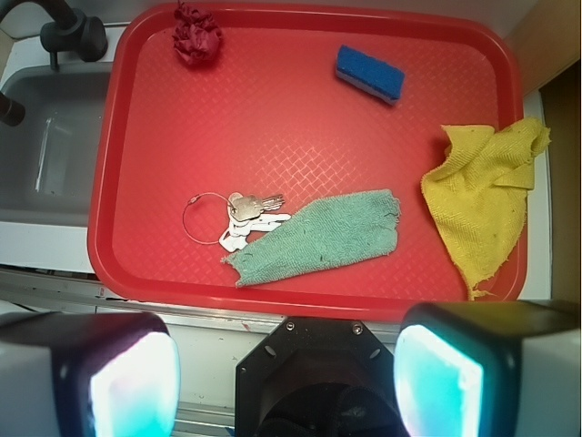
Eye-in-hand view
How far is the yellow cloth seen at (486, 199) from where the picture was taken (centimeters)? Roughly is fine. Roughly 26 centimeters from the viewpoint.
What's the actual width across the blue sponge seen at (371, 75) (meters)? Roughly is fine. Around 0.03 meters across.
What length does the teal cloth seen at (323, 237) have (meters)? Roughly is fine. Probably 0.16 meters.
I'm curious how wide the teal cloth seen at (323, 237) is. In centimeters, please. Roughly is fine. It measures about 6 centimeters.
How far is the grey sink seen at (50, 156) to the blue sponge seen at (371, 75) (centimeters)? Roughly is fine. The distance is about 34 centimeters.
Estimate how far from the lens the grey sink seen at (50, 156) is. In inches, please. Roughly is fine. It's 12 inches away.
